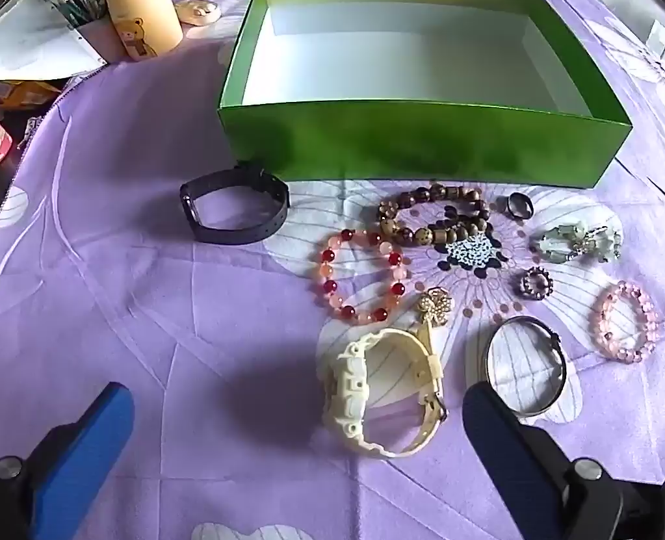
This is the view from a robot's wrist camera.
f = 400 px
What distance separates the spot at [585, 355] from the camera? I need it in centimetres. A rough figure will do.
21 centimetres or so.
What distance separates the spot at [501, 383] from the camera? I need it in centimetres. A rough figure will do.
21 centimetres or so.
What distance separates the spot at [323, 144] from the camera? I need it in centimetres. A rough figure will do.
24 centimetres or so.
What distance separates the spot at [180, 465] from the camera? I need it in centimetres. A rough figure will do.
20 centimetres or so.
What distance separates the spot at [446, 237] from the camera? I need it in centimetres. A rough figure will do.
25 centimetres or so.
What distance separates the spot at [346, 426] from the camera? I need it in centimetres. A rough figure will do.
17 centimetres or so.
